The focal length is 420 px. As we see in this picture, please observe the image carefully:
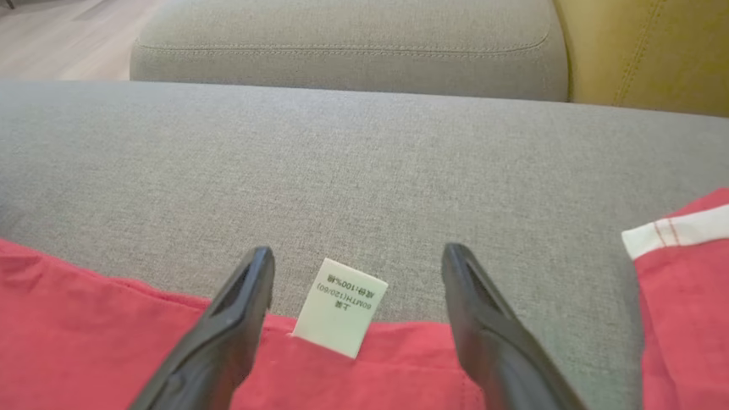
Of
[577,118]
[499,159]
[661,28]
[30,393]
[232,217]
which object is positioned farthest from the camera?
[661,28]

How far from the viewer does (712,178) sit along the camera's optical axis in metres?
0.23

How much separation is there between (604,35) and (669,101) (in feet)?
0.30

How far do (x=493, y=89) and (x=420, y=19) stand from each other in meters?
0.12

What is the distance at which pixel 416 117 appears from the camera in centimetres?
29.4

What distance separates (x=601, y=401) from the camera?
143mm

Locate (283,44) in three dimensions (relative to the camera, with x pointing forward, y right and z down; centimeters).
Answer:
(49.1, -9.5, -18.7)

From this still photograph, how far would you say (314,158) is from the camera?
0.25 metres

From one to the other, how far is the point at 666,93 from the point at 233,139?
1.288ft

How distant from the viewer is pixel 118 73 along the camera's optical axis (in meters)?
1.22

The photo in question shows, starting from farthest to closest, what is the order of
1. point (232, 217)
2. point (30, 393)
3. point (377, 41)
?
1. point (377, 41)
2. point (232, 217)
3. point (30, 393)

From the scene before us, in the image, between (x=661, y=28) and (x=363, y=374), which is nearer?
(x=363, y=374)

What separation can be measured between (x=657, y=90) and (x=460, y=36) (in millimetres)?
199

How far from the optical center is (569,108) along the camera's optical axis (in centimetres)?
30.5

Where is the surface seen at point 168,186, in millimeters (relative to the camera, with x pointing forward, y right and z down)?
(240, -114, -11)

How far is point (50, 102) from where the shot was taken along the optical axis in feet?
1.13

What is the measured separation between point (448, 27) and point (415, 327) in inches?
15.91

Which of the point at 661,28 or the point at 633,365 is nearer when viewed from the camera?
the point at 633,365

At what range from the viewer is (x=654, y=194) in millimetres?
220

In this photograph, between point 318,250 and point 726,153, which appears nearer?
point 318,250

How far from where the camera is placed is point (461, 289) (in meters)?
0.09

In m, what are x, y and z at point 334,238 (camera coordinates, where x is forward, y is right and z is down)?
(0.202, -0.015, 0.016)

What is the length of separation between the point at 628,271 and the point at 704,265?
1.39 inches
